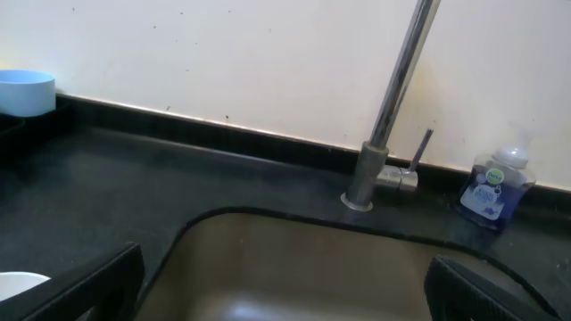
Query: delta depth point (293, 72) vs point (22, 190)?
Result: 13.1 centimetres
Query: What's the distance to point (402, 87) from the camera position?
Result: 35.7 centimetres
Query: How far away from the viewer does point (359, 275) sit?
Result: 42.4 centimetres
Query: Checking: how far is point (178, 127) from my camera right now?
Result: 49.6 centimetres
